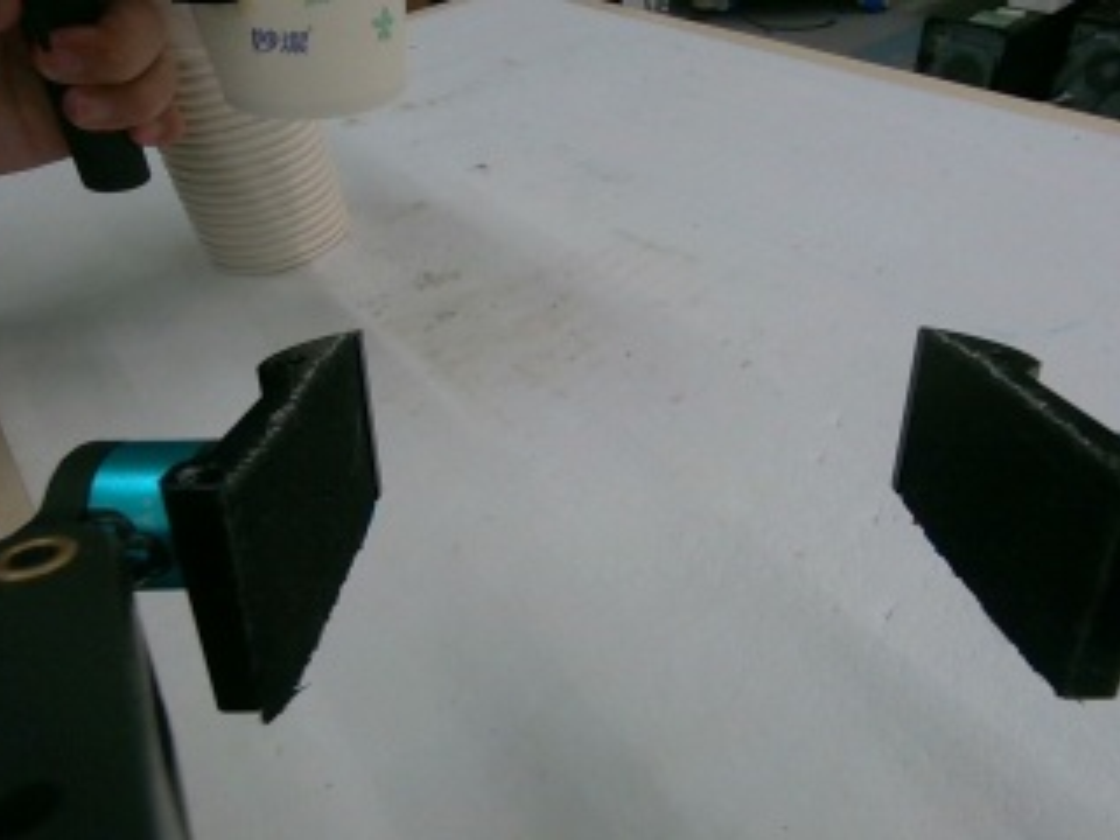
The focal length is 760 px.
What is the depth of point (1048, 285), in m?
0.305
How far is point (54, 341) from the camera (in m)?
0.335
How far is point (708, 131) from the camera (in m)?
0.442
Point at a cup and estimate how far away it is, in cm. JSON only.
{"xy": [306, 54], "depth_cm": 19.9}
